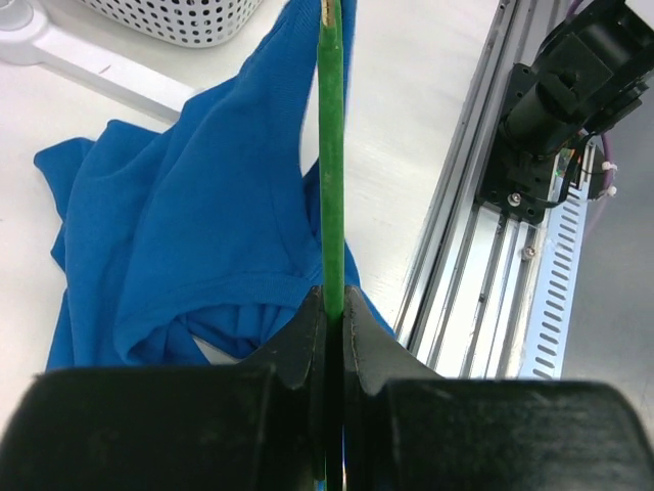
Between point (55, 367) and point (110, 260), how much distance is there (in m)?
0.075

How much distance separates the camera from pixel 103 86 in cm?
35.0

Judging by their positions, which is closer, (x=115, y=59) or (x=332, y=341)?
(x=332, y=341)

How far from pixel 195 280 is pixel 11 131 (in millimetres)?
207

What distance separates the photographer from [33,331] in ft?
0.921

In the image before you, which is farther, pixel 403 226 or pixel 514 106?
pixel 514 106

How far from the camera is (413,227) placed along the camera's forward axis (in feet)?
1.218

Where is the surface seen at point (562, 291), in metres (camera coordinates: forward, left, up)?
(0.375, -0.218, -0.042)

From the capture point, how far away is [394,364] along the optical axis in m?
0.079

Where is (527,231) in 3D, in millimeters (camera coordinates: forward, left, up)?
(391, -193, 14)

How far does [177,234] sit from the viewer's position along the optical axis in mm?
295

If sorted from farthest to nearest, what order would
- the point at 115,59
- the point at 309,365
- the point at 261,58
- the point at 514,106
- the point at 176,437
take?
the point at 514,106, the point at 115,59, the point at 261,58, the point at 309,365, the point at 176,437

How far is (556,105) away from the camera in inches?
13.79

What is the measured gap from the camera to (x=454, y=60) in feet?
1.499

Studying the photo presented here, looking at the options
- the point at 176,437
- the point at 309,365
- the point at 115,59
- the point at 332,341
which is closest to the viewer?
the point at 176,437

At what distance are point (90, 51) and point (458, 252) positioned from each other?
0.376 meters

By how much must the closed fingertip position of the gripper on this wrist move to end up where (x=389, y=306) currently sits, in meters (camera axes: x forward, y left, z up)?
(0.191, -0.048, -0.032)

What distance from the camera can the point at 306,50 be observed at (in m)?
0.244

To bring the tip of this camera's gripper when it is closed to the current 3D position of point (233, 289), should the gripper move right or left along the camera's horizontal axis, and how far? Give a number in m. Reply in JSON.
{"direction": "left", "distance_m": 0.075}

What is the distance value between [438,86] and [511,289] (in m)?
0.233

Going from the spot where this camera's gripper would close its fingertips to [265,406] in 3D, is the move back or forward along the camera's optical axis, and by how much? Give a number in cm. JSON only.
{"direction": "back", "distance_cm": 11.4}

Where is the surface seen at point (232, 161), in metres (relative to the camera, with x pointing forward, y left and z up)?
(0.307, 0.077, 0.065)

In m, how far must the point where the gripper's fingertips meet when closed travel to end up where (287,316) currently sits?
0.158

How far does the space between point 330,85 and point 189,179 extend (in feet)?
0.770

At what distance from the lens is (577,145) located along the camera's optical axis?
439 mm

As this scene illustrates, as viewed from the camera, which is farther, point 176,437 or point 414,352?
point 414,352

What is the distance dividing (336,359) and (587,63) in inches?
12.51
